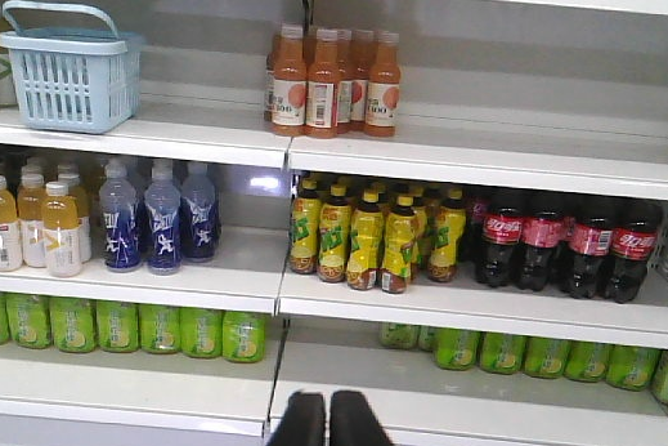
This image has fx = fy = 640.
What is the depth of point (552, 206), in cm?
124.0
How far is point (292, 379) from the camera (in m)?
1.398
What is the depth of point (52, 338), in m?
1.399
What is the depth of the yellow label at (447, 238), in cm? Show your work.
Real size ~ 11.9 cm
Edge pixels: (443, 266), (452, 209)
Size in pixels = sqrt((452 - 443)**2 + (266 - 209)**2) = 58 px
Depth = focal length * real size / size in pixels = 640 * 11.9 / 58 = 131.3 cm
